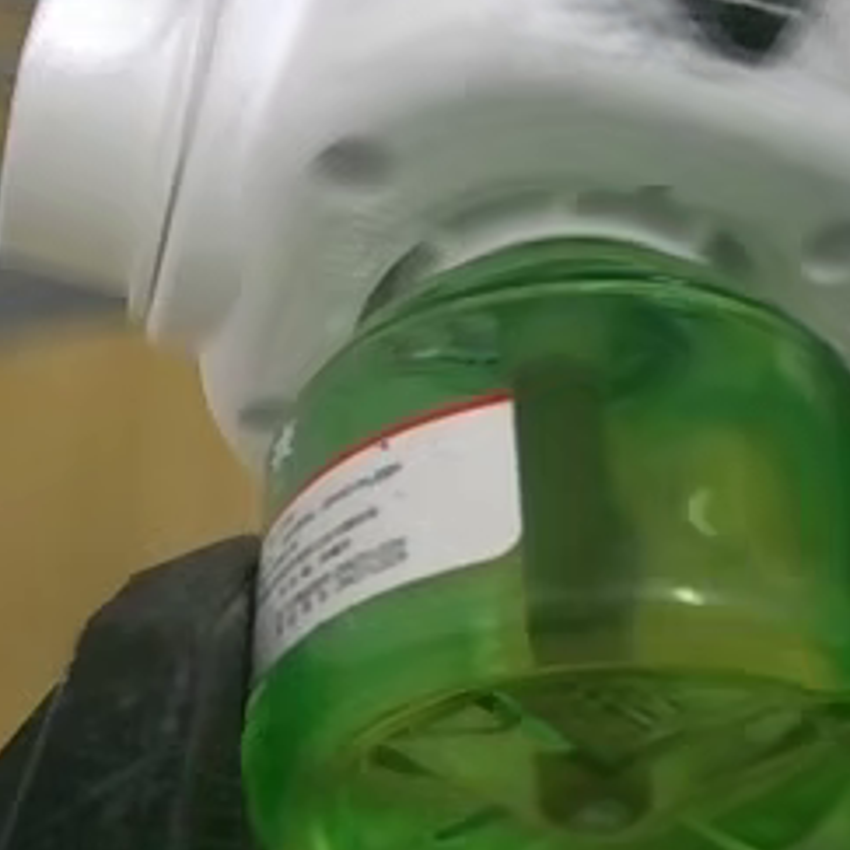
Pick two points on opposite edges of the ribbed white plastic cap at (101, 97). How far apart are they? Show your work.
Real size ≈ 1.2 cm
Edges: (20, 80), (188, 117)
Size in pixels = √((188 - 20)² + (117 - 80)²) = 172 px
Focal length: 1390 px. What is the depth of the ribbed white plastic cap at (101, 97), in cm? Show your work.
Depth = focal length × real size / size in pixels = 1390 × 1.2 / 172 = 9.7 cm
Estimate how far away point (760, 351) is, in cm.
8.1
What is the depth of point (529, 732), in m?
0.073
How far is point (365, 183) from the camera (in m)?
0.093
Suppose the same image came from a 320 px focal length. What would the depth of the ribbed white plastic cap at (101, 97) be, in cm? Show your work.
Depth = focal length × real size / size in pixels = 320 × 1.2 / 172 = 2.2 cm
